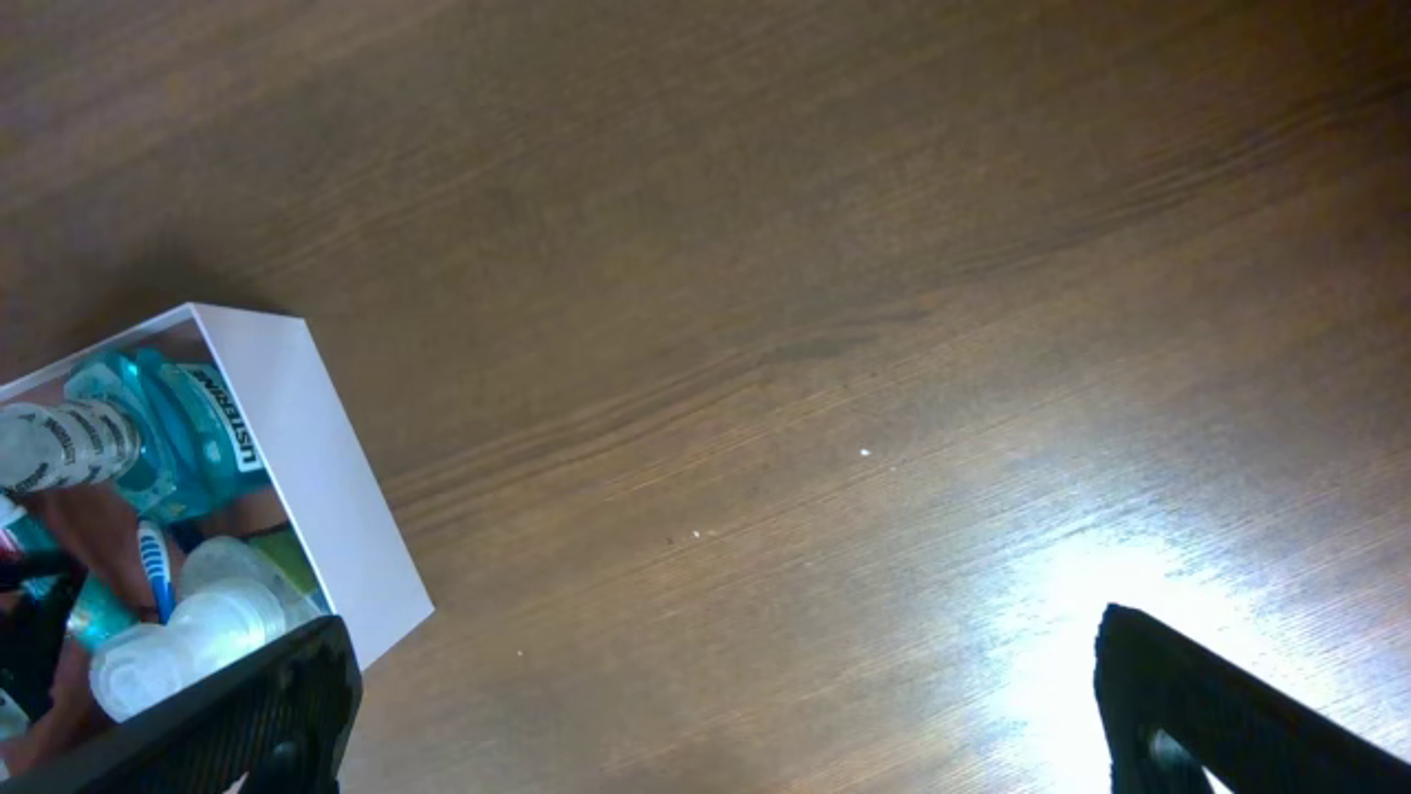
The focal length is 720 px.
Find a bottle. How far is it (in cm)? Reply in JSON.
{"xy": [148, 431], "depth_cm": 28.6}
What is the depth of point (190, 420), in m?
0.30
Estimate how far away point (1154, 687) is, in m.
0.08
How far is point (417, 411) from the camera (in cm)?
42.2
